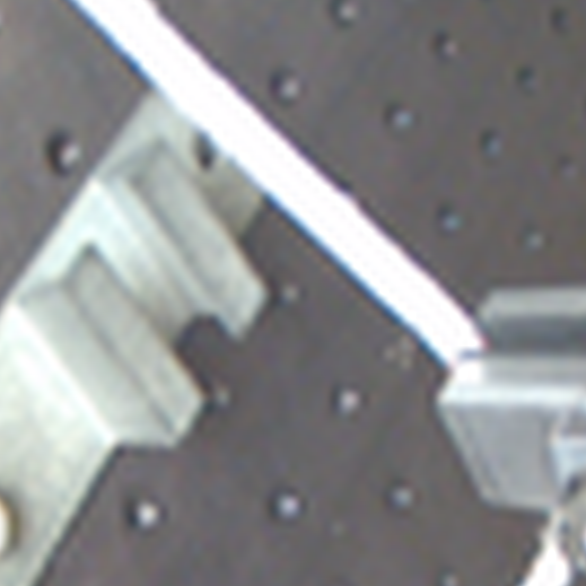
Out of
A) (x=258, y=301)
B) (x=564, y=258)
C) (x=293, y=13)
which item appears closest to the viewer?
(x=258, y=301)

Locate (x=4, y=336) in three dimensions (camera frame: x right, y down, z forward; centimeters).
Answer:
(-5.3, 0.6, 16.3)

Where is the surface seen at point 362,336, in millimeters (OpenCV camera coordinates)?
(17, 8, 218)

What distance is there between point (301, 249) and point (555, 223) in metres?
0.095

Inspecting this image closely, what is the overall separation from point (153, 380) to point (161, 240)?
0.090ft

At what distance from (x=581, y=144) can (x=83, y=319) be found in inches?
7.12

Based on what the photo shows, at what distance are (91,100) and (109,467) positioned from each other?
55 mm

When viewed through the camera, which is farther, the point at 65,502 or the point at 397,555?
the point at 397,555

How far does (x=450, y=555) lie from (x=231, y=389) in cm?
7.5

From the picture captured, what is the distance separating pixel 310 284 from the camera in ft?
0.685

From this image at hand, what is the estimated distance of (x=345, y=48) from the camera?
0.719 ft

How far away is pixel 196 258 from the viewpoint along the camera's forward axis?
6.98 inches

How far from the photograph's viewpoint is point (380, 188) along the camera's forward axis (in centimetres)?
22.3

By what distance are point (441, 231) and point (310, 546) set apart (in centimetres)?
7.2

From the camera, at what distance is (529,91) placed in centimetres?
26.1

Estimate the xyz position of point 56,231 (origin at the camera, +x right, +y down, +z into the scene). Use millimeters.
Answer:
(-45, -9, 172)

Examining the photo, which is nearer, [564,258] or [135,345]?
[135,345]

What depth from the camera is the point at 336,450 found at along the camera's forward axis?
21.1 cm

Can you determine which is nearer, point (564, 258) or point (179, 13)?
point (179, 13)

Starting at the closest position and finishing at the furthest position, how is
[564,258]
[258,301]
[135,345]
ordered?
[135,345] < [258,301] < [564,258]

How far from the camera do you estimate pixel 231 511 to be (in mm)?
193

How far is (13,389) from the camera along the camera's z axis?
0.537 feet

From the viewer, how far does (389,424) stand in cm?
22.1
